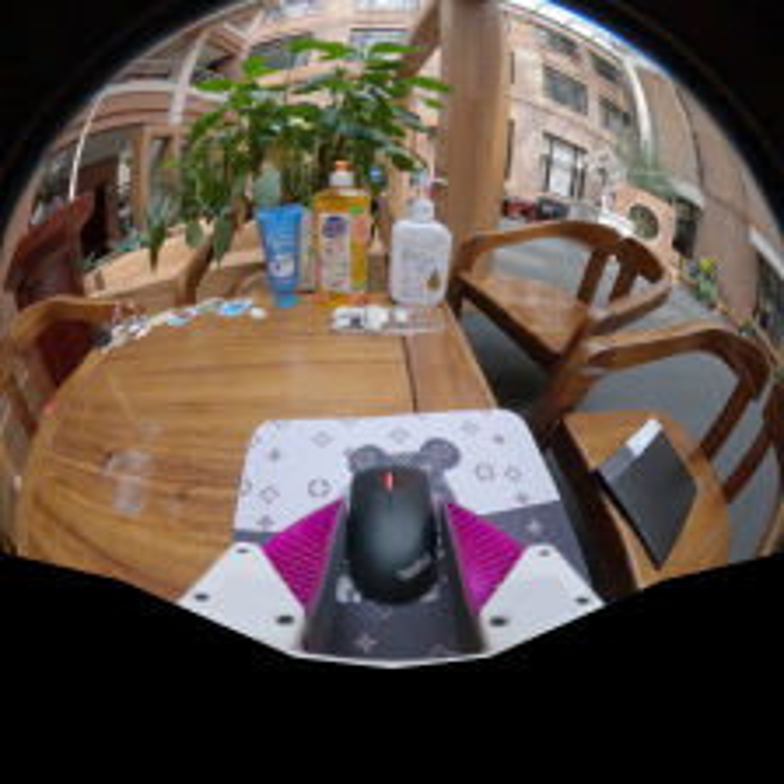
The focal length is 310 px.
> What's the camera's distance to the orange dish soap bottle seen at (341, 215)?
357 millimetres
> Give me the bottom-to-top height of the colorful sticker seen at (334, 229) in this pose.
138 millimetres
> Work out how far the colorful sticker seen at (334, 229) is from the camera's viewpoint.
371 millimetres
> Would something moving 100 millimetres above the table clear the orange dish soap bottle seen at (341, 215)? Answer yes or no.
No
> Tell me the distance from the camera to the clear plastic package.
398 millimetres
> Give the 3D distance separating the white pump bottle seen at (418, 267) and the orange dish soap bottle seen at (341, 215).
134 millimetres
